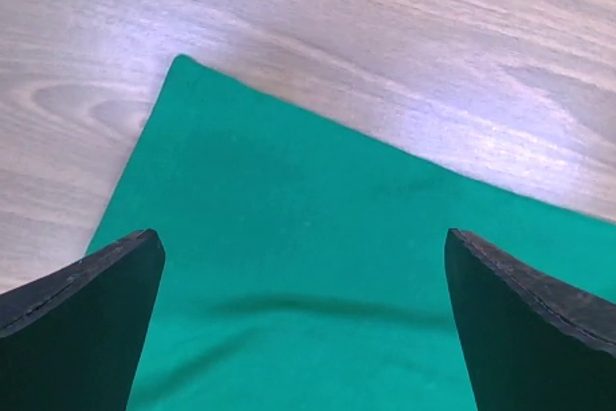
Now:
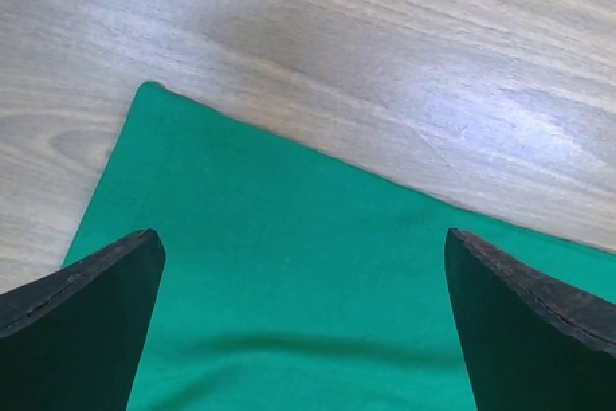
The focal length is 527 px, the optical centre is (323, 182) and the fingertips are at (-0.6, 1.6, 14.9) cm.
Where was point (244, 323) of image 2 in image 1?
[266, 284]
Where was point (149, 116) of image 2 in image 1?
[182, 87]
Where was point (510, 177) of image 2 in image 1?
[512, 148]
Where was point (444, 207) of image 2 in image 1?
[452, 175]
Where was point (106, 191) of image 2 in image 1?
[141, 158]
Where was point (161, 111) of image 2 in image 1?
[192, 83]
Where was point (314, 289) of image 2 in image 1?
[331, 253]
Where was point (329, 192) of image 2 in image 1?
[345, 160]
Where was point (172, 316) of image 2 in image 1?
[198, 277]
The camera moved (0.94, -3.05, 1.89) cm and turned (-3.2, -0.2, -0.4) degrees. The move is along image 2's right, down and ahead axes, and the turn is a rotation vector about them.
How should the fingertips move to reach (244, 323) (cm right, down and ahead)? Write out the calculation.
Match in image 1: (266, 284)
Lens distortion: small
Without the rotation = (266, 284) rotated by (3.2, 0.2, 0.4) degrees = (268, 253)
Shift in y = 253 - 323 = -70 px
Pixels from centre = 253 - 182 = 71 px
Depth = (focal length * move down - pixels from centre * move ahead) / shift = (527 * (-3.05) - 71 * 1.89) / (-70) = (-1607.35 - 134.19) / (-70) = -1741.54 / (-70) = 24.9 cm
Right of the camera = (x - centre x) * depth / focal length = (244 - 323) * 24.9 / 527 = -3.7 cm
Down from the camera = (y - centre y) * depth / focal length = (323 - 182) * 24.9 / 527 = 6.7 cm
Offset = (right, down, depth) - fingertips = (-3.7, 6.7, 24.9) - (-0.6, 1.6, 14.9) = (-3.1, 5.1, 10.0) cm
Between the fingers? no
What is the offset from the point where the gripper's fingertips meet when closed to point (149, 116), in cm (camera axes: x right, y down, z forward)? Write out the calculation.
Match in image 1: (182, 87)
Lens distortion: small
Without the rotation = (182, 87) rotated by (3.2, 0.2, 0.4) degrees = (183, 55)
Shift in y = 55 - 116 = -61 px
Pixels from centre = 55 - 182 = -127 px
Depth = (focal length * move down - pixels from centre * move ahead) / shift = (527 * (-3.05) - (-127) * 1.89) / (-61) = (-1607.35 - (-240.03)) / (-61) = -1367.32 / (-61) = 22.4 cm
Right of the camera = (x - centre x) * depth / focal length = (149 - 323) * 22.4 / 527 = -7.4 cm
Down from the camera = (y - centre y) * depth / focal length = (116 - 182) * 22.4 / 527 = -2.8 cm
Offset = (right, down, depth) - fingertips = (-7.4, -2.8, 22.4) - (-0.6, 1.6, 14.9) = (-6.8, -4.4, 7.5) cm
Between the fingers? no
